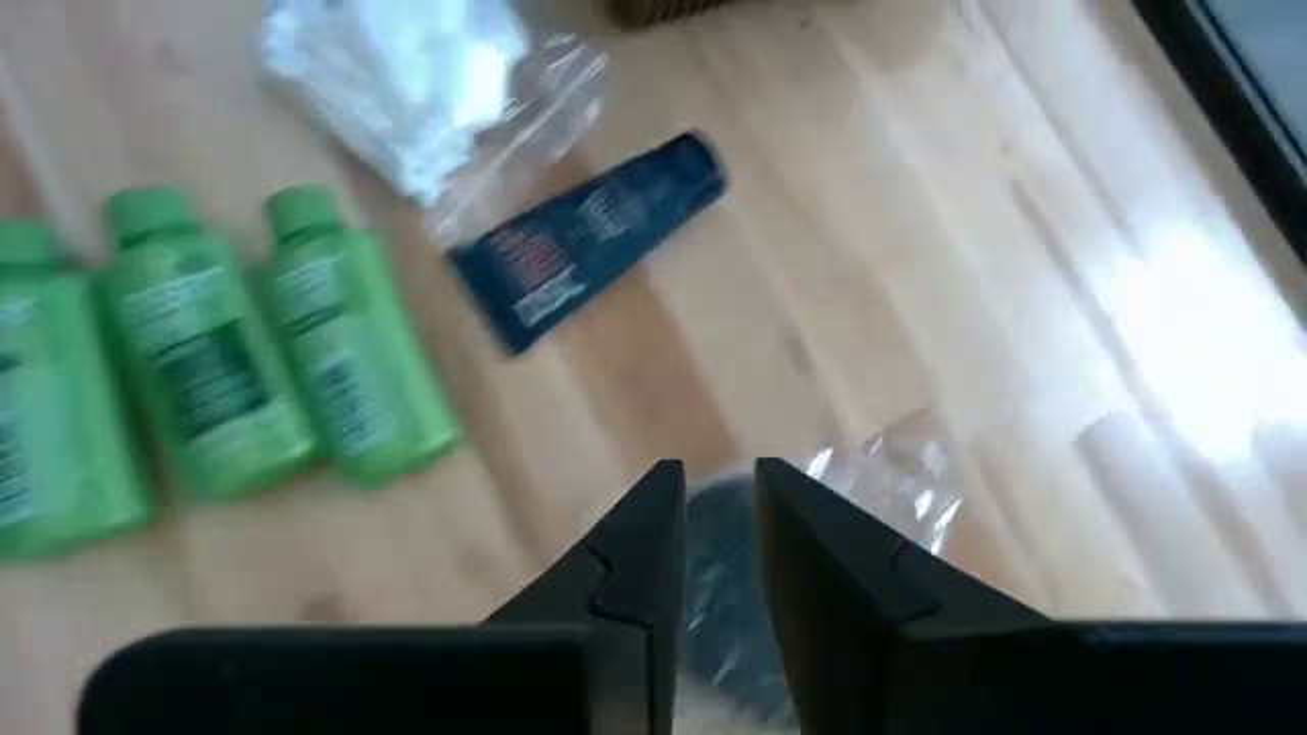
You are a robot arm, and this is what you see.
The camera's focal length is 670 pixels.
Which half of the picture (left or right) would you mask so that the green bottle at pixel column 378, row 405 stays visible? Right.
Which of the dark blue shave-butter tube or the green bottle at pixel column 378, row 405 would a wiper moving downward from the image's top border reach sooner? The dark blue shave-butter tube.
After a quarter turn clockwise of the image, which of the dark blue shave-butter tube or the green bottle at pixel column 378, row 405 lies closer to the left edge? The green bottle.
